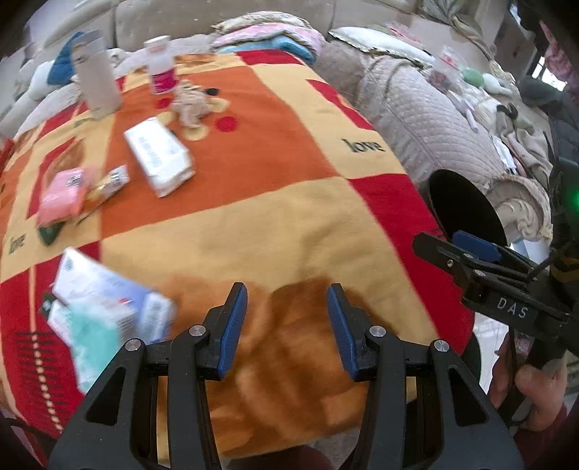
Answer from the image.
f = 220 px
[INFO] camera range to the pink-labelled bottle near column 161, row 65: 9.3in
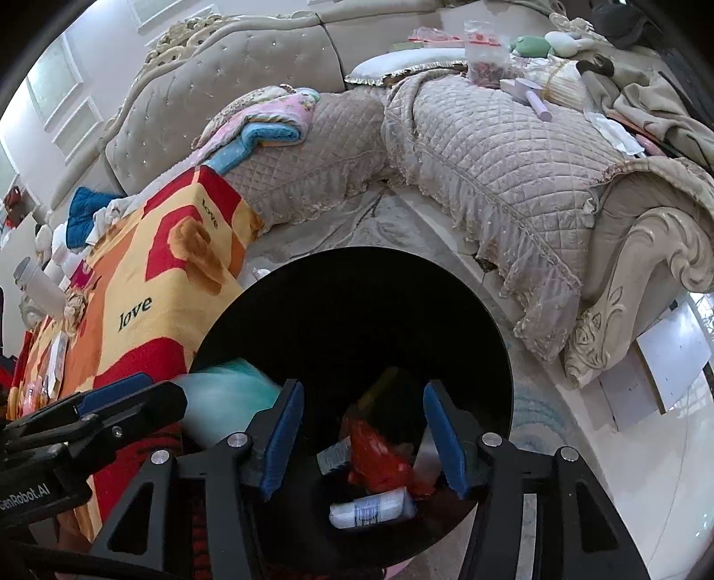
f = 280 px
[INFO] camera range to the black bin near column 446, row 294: 6.6in
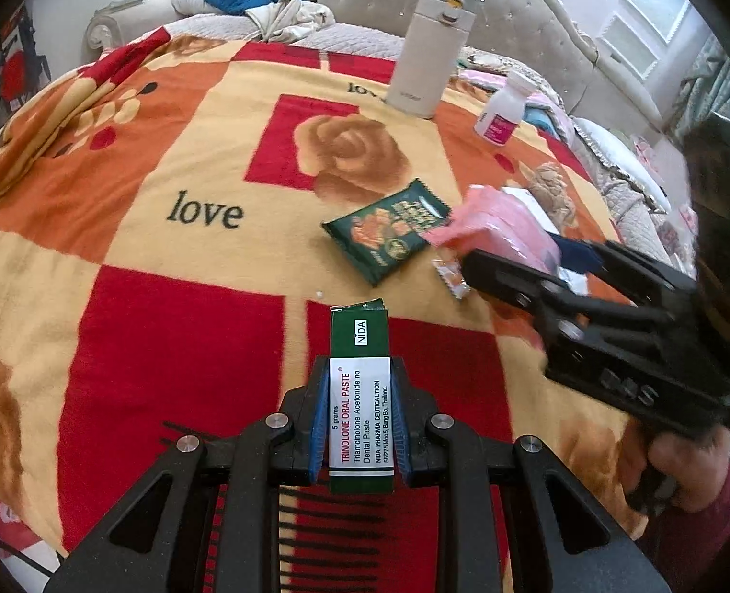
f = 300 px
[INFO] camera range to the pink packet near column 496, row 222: 5.0in
